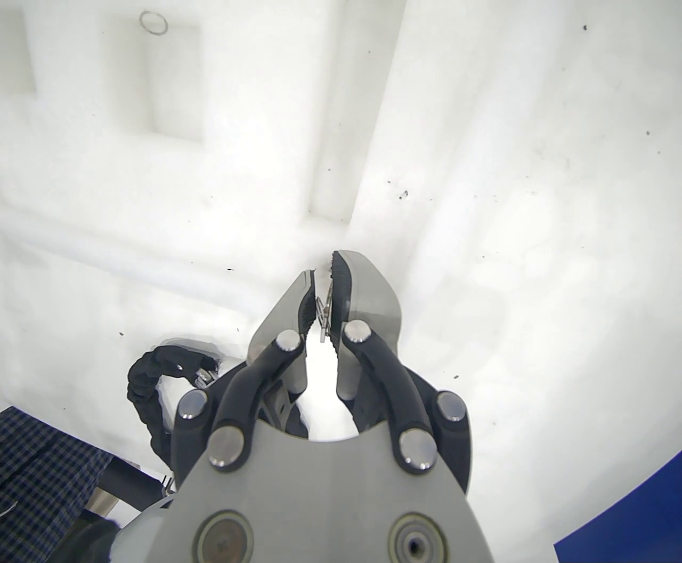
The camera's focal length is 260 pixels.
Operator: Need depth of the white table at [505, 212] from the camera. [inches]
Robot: 5.2 in
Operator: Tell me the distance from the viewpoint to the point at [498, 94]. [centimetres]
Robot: 10.9 cm
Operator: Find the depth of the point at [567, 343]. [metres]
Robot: 0.157 m
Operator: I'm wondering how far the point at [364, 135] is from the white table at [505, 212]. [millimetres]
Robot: 87 mm
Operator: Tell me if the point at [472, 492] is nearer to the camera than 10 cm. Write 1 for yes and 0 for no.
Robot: 0
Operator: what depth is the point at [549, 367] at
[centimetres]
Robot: 16.7 cm
